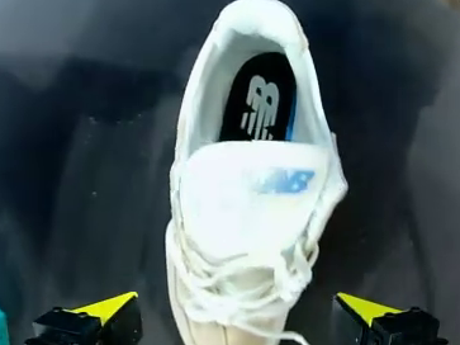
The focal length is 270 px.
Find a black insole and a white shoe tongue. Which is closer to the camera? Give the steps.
Black insole: pixel (260, 102), depth: about 19.3 cm
White shoe tongue: pixel (249, 193), depth: about 12.9 cm
Comparison: 12.9 < 19.3
Closer to the camera: white shoe tongue
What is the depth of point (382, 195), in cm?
23.9
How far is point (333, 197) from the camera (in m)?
0.123
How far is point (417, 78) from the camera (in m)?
0.235
